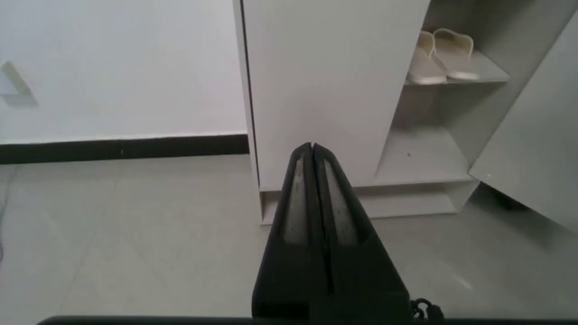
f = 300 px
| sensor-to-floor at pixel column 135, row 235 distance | 67.1 cm |
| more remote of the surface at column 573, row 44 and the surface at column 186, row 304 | The surface at column 186, row 304 |
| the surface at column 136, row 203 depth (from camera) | 72.8 cm |
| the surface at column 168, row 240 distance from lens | 66.4 cm |
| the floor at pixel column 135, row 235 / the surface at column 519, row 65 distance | 83.3 cm |
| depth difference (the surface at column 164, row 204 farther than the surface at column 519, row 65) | 22.6 cm |
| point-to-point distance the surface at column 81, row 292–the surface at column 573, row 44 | 93.1 cm |
